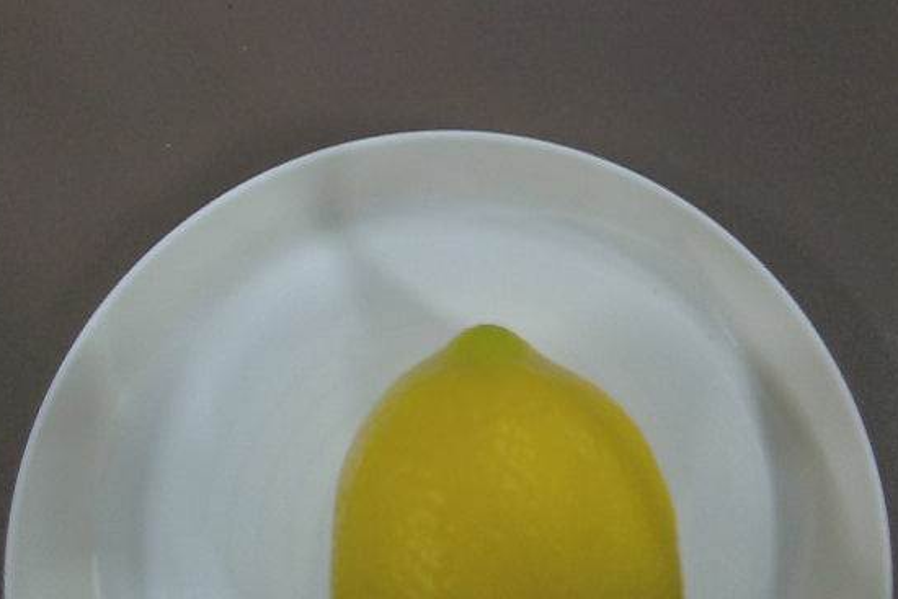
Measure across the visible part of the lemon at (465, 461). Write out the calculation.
Real span ≈ 6.2 cm
Edges: (345, 461), (655, 461)
Span in pixels = 655 - 345 = 310 px
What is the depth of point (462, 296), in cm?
17.6
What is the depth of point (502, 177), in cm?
17.3
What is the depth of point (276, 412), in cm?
17.6
